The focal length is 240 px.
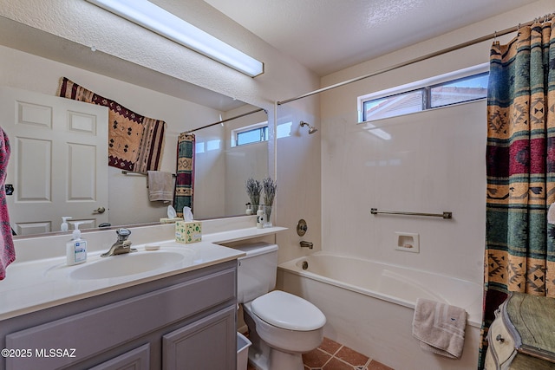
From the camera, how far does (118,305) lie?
80 centimetres

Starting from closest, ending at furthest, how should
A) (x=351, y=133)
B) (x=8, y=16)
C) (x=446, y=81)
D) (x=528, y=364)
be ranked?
(x=528, y=364) < (x=8, y=16) < (x=446, y=81) < (x=351, y=133)

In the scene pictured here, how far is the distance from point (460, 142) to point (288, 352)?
6.60ft

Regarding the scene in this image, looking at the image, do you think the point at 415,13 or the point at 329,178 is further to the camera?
the point at 329,178

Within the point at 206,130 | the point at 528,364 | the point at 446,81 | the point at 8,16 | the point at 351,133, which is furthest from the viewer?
the point at 351,133

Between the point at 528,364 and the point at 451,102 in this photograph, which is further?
the point at 451,102

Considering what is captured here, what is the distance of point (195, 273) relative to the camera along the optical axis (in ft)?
3.36

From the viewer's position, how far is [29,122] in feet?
3.48

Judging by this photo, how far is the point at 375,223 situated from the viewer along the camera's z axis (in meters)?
2.38

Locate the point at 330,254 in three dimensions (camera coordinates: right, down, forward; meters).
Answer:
(0.58, 0.75, 2.60)

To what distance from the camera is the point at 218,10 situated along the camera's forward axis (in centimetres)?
173

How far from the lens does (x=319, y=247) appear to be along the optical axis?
2713 millimetres

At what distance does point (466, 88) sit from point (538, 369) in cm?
206

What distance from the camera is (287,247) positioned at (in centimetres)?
232

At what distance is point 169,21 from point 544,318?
217 centimetres

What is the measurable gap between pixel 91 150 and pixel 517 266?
7.18 ft

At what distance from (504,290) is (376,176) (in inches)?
51.0

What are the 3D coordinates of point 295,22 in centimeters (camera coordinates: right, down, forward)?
(14, -126, 186)

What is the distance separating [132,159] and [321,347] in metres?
1.86

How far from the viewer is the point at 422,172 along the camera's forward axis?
6.99 feet

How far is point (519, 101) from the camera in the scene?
4.01 ft

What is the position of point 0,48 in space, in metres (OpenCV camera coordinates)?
(-1.15, -0.56, 1.00)

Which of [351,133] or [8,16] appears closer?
[8,16]
